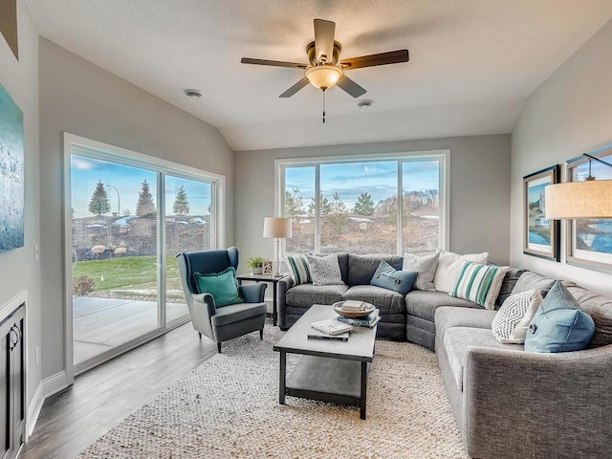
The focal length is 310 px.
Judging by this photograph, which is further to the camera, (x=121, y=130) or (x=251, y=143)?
(x=251, y=143)

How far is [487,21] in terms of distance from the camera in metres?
2.22

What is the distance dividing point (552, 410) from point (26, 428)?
121 inches

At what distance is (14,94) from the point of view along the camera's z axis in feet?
6.23

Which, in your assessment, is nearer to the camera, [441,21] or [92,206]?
[441,21]

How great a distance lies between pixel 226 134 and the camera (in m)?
4.98

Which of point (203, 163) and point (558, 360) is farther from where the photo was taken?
point (203, 163)

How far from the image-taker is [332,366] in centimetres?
268

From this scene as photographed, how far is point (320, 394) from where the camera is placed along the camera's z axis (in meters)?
2.28

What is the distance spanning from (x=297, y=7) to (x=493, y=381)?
8.50ft

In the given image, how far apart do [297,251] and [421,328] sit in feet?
7.85

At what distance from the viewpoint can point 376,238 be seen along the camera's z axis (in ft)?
15.9

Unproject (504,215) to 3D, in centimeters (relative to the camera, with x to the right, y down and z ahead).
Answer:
(275, -19, 432)

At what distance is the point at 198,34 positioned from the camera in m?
2.39

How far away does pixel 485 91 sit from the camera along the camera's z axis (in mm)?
3469

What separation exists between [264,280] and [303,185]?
5.87ft

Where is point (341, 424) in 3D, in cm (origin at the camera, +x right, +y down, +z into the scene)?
(24, 131, 210)

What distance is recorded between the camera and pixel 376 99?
372cm

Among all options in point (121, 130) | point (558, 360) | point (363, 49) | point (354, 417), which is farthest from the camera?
point (121, 130)

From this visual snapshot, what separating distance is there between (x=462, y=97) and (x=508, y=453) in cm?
344

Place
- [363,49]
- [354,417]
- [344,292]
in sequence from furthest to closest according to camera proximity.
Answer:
[344,292], [363,49], [354,417]

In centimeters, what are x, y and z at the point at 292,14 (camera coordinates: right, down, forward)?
(-10, -147, 214)

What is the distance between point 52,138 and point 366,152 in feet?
12.4
